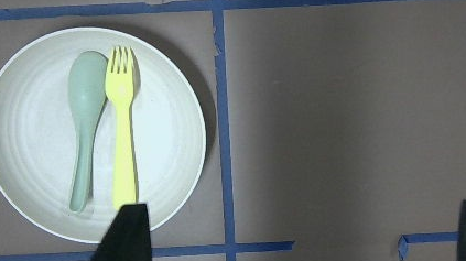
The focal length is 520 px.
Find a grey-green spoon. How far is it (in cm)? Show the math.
Pixel: (86, 78)
Endpoints: (83, 209), (88, 52)
Span in the image = √((88 − 83)² + (209 − 52)²) = 157 px
True span ≈ 15.1 cm
Depth = focal length × true span / span in the image = 520 × 15.1 / 157 = 50.0 cm
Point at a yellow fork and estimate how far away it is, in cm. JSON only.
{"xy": [120, 65], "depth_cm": 46.5}
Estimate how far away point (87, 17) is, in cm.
46.8
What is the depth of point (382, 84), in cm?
48.2
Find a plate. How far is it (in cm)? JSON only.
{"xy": [28, 122], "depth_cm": 48.2}
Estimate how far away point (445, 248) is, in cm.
51.3
